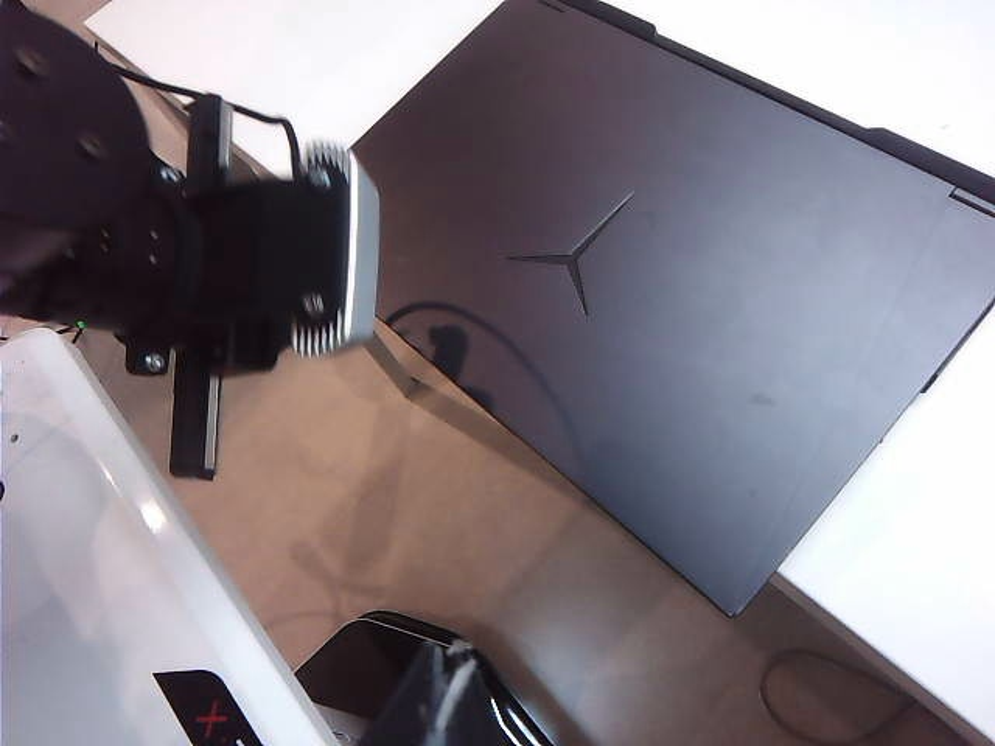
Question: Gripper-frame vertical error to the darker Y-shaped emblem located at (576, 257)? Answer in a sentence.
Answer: It's 2.7 inches down.

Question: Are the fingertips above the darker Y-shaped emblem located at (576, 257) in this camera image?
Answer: No.

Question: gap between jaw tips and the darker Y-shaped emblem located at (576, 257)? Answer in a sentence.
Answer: The gap is 12.5 inches.

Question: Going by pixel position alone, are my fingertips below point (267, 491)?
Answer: Yes.

